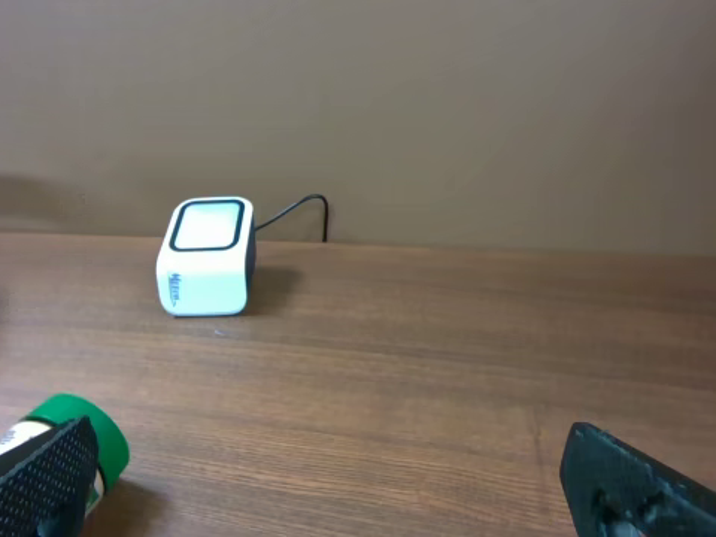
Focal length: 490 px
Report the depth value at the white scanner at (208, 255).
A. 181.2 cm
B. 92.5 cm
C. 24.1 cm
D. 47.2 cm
D
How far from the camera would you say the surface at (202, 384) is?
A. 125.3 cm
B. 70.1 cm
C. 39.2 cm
C
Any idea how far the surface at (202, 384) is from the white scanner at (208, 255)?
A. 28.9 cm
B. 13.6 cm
B
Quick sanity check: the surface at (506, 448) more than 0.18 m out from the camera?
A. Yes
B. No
A
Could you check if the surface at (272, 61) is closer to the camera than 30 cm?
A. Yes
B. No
B
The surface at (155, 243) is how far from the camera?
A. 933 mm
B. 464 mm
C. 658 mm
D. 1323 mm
C
